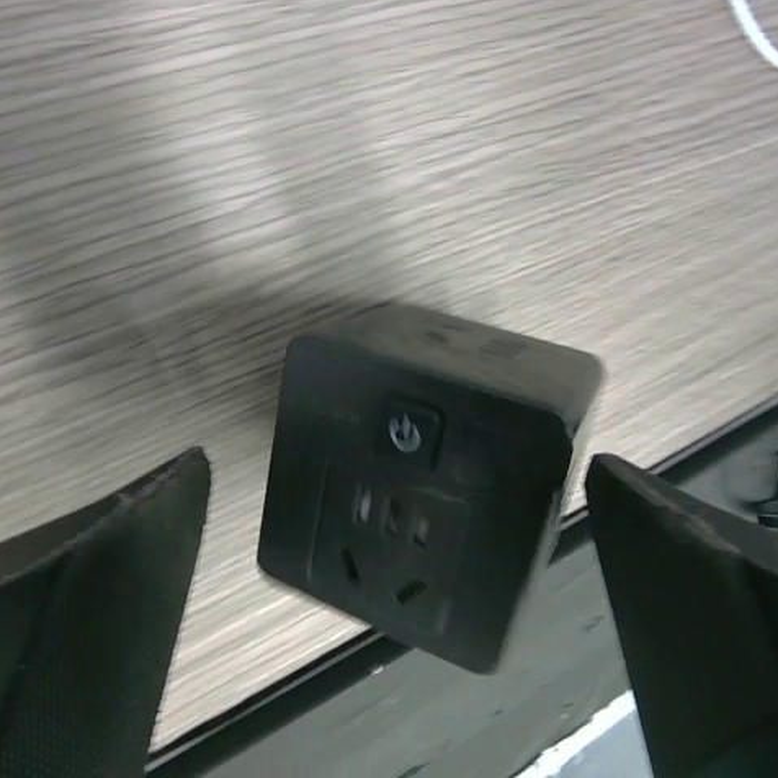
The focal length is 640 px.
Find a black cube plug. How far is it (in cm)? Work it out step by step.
Pixel: (425, 425)
Opposite edges: (274, 437), (557, 519)
Apparent span = sqrt((557 - 274)^2 + (519 - 437)^2) = 295 px
True span ≈ 5.8 cm
Depth = focal length * true span / apparent span = 640 * 5.8 / 295 = 12.6 cm
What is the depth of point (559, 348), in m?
0.159
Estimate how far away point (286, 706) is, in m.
0.217
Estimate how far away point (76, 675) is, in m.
0.087
